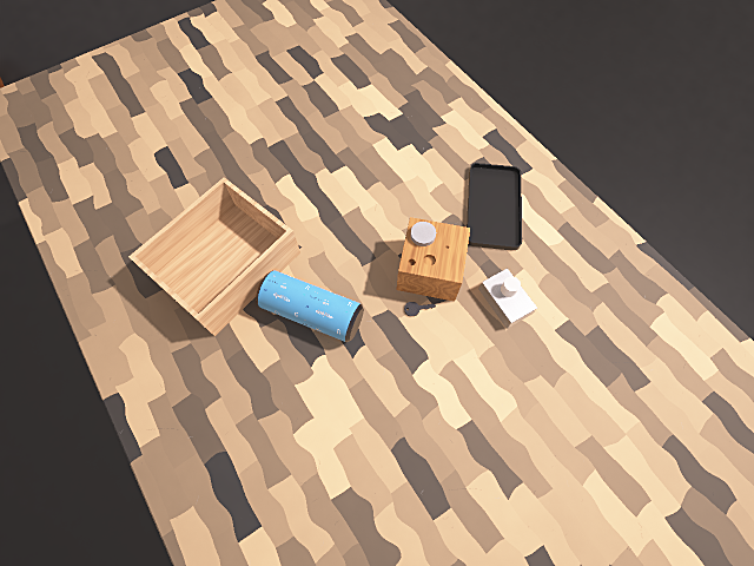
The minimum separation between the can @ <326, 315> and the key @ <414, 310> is 5.8 centimeters.
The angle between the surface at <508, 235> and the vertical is 90 deg.
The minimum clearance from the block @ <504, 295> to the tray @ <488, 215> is 4.2 centimeters.
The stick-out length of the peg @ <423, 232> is 0.8 centimeters.
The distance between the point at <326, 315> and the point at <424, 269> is 13.7 centimeters.
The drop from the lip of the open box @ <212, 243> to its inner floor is 5.6 centimeters.
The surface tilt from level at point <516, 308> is 0 deg.
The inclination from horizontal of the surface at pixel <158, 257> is 90 deg.
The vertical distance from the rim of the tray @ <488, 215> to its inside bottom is 0.8 centimeters.
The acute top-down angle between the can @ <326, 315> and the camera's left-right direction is 23 deg.
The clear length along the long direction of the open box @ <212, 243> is 15.3 centimeters.
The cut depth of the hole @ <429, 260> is 0.6 centimeters.
